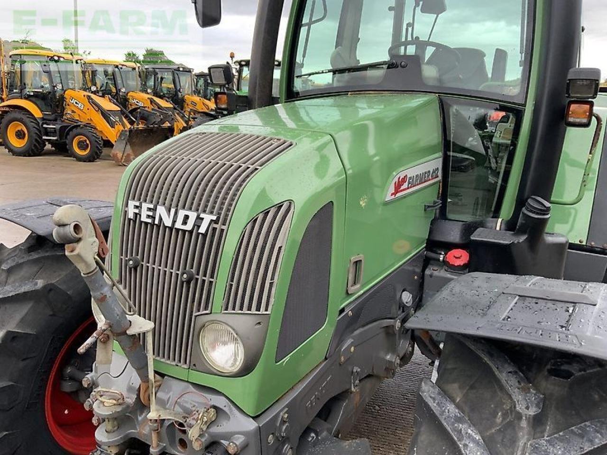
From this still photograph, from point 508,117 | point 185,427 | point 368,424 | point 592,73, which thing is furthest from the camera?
point 368,424

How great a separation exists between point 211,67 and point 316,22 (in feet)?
2.04

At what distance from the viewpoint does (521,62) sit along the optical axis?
8.18ft

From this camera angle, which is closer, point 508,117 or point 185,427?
point 185,427

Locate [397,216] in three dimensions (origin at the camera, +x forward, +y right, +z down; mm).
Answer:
(2287, 381, -43)

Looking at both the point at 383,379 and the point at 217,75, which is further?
the point at 217,75

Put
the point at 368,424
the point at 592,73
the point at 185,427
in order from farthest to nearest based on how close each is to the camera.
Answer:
the point at 368,424, the point at 592,73, the point at 185,427

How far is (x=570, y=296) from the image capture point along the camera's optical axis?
180 centimetres

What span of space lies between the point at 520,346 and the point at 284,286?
0.78 m

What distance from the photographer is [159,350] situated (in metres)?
1.85

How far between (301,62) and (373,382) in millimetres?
1666

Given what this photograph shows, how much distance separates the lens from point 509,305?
1.79 meters

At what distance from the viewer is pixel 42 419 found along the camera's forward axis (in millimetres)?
2428

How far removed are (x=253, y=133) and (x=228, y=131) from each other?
0.12 meters

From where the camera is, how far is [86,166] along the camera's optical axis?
38.9 feet

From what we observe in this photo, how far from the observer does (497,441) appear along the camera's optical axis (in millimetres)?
1620

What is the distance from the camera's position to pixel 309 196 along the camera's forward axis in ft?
5.77

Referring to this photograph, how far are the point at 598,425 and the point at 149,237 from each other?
57.3 inches

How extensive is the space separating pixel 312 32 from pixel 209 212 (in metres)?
1.60

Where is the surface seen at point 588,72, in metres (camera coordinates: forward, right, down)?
(2.15, 1.09, -0.59)

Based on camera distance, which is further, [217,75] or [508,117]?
[217,75]

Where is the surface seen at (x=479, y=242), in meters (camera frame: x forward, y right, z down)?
(2.46, 0.77, 0.07)

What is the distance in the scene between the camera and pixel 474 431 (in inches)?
63.5
